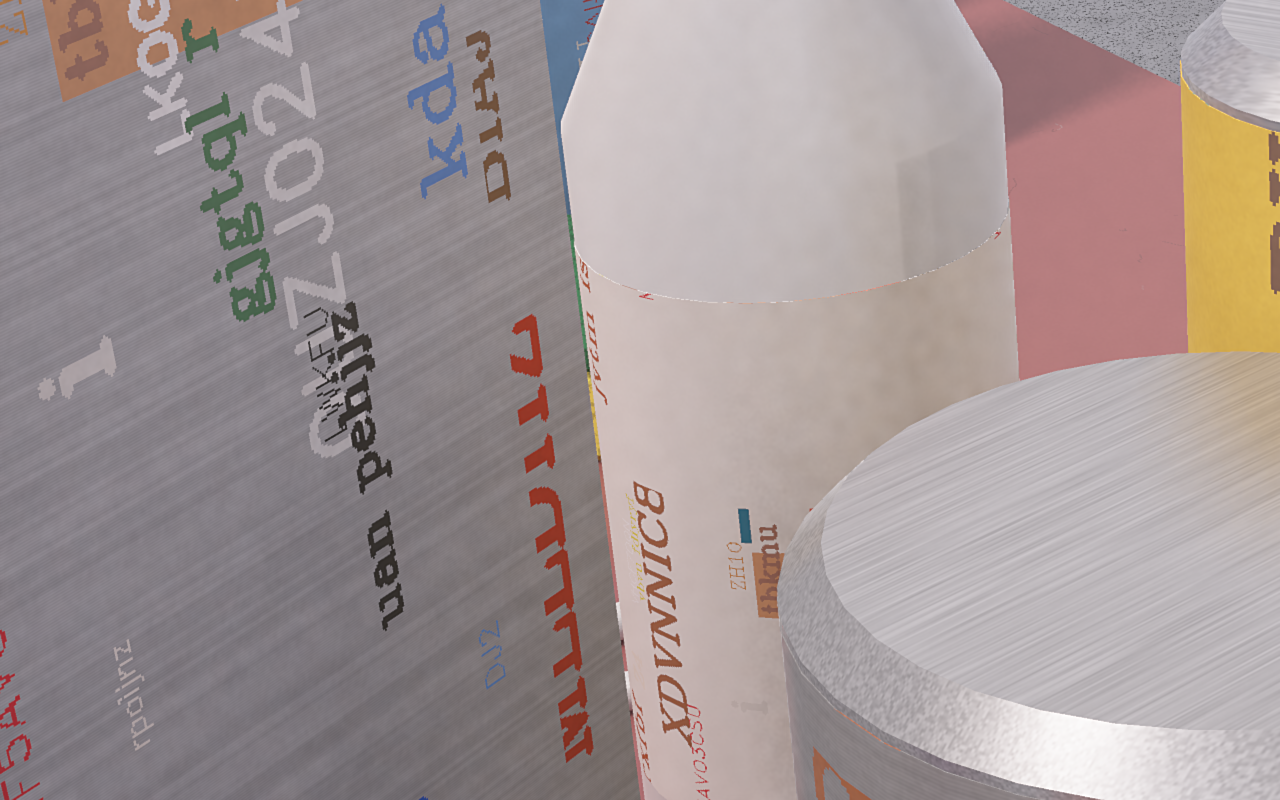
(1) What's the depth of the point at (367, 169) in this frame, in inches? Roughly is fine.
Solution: Roughly 10 in from the viewpoint.
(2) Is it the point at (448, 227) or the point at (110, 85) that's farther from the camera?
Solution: It would be the point at (448, 227).
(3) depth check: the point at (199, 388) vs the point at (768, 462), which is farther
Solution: That would be the point at (768, 462).
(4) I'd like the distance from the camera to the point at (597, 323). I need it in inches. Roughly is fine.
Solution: Somewhere near 14 in.
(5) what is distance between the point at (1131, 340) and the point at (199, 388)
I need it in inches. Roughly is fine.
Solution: Roughly 13 in.
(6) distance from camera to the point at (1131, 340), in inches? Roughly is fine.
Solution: That's 21 in.
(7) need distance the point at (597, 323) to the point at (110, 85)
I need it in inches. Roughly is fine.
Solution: ~5 in
